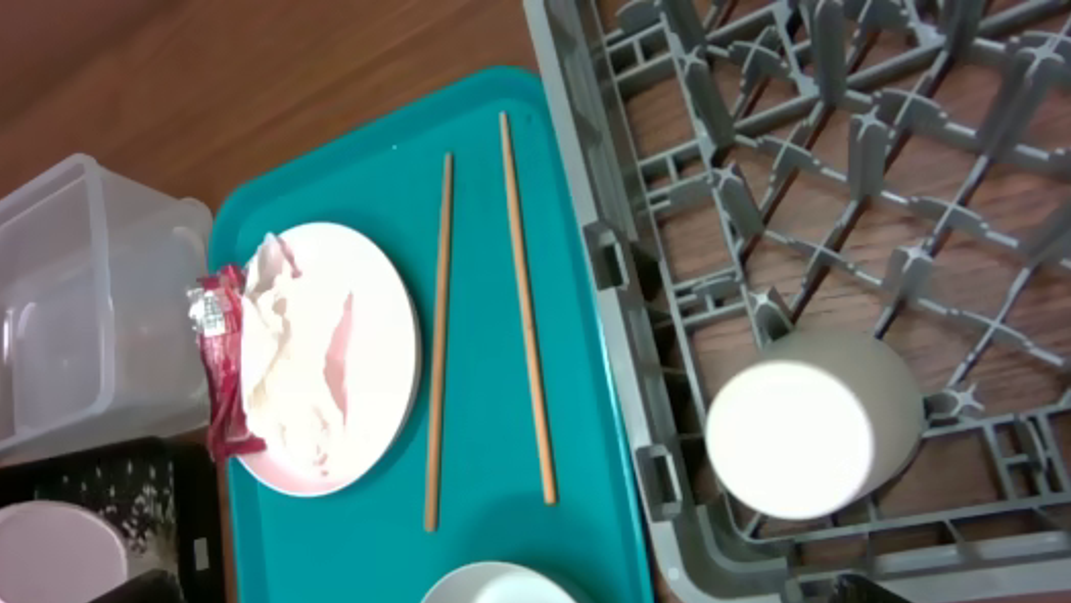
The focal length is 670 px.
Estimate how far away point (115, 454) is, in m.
0.561
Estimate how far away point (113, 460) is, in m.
0.568
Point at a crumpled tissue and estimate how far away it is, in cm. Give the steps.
Position in the image: (289, 326)
Edge pixels: (292, 466), (298, 260)
Size in the image = sqrt((298 - 292)^2 + (466 - 260)^2) = 206 px
Physical size: about 14.8 cm
Depth = focal length * physical size / size in the image = 670 * 14.8 / 206 = 48.1 cm
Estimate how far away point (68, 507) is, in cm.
42.1
